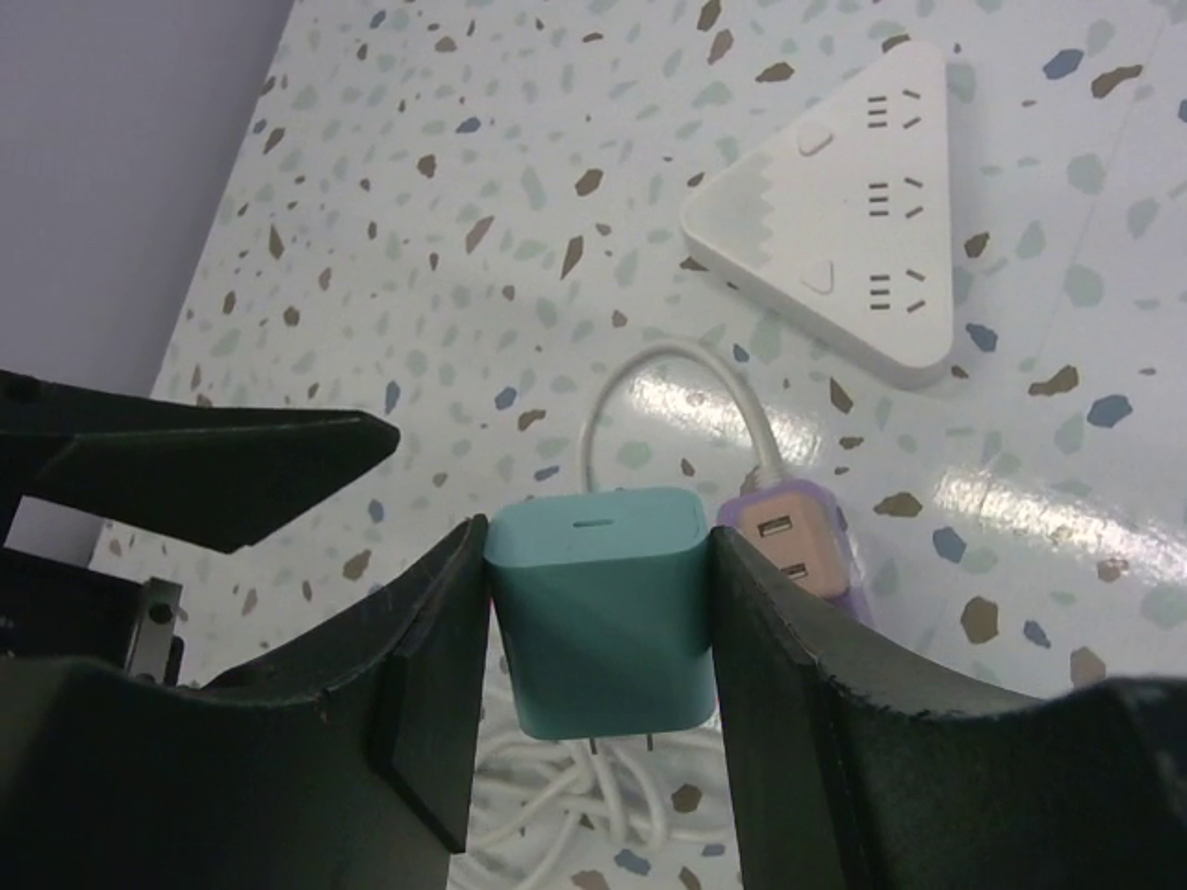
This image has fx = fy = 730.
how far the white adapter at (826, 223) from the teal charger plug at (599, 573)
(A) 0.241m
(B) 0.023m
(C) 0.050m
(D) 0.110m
(A) 0.241m

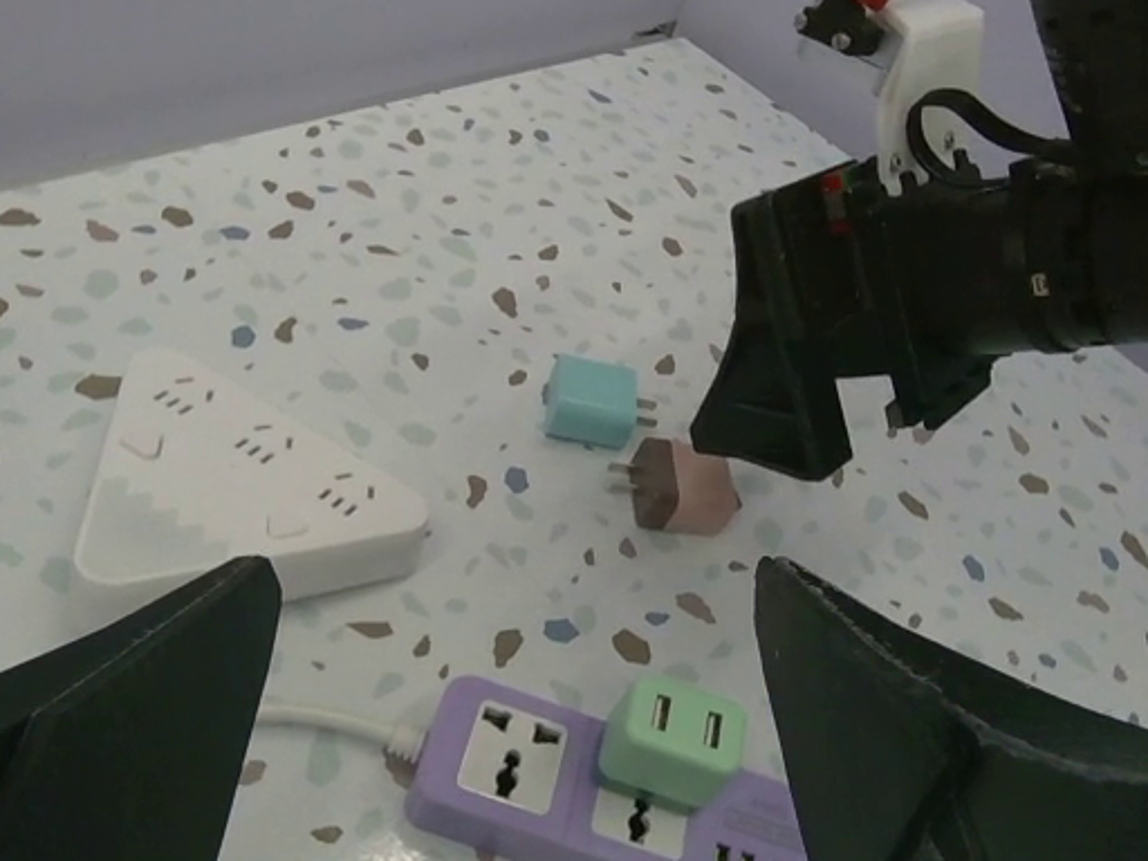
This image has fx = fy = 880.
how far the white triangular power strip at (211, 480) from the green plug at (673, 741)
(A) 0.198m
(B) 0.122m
(A) 0.198m

